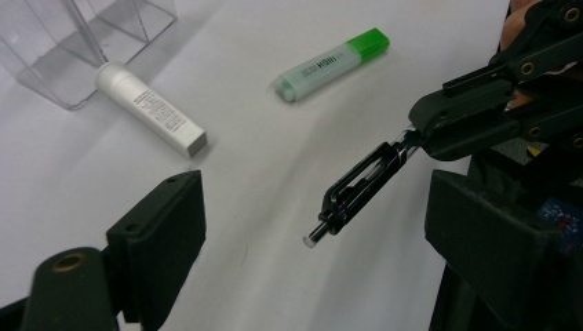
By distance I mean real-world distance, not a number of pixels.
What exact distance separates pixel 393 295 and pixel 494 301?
0.439ft

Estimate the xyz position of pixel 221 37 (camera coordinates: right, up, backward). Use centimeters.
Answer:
(-6.4, 11.6, -27.2)

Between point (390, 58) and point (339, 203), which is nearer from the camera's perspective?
point (339, 203)

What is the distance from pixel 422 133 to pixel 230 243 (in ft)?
0.434

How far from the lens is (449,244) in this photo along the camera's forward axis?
85mm

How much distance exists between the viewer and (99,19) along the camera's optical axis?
0.223 metres

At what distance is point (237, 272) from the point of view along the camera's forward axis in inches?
7.38

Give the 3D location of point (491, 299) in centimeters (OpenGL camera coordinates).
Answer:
(4.9, -3.3, -7.2)

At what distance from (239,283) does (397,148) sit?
124 mm

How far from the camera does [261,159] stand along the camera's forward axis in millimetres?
224

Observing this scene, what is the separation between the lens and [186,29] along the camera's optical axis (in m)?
0.271

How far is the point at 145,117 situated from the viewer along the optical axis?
0.207 metres

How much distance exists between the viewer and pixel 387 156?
0.442 feet

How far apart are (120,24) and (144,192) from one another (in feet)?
0.435

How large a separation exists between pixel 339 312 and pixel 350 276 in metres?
0.023

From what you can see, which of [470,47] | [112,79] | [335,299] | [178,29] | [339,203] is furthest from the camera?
[470,47]

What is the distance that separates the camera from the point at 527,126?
0.134 m

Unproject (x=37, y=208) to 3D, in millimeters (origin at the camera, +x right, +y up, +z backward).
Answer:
(-161, -28, -189)

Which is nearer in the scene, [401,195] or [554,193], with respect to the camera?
[401,195]

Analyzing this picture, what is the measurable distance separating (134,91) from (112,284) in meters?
0.181

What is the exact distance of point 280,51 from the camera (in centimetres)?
27.3

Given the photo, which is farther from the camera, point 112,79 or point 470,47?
point 470,47

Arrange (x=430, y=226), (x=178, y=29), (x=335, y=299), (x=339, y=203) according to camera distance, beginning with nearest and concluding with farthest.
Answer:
(x=430, y=226), (x=339, y=203), (x=335, y=299), (x=178, y=29)
